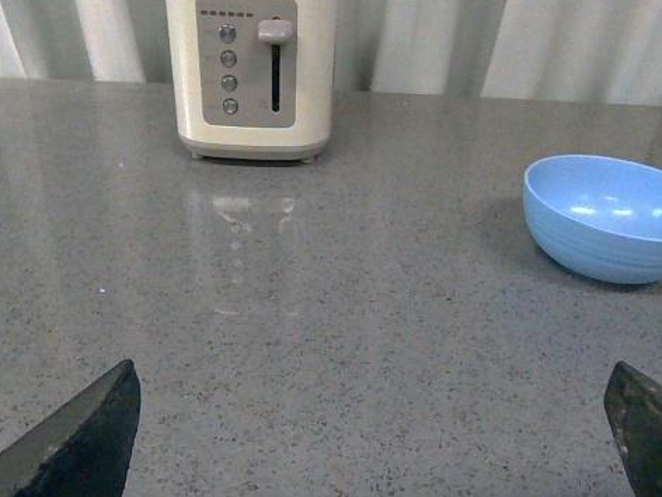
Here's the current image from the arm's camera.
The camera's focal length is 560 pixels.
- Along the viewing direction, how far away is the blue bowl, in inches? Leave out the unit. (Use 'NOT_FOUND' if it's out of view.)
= 17.6
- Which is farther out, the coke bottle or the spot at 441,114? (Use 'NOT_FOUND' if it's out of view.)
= NOT_FOUND
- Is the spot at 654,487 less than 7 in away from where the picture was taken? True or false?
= true
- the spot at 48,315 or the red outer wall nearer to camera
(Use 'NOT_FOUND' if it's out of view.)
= NOT_FOUND
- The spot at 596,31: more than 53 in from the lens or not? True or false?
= false
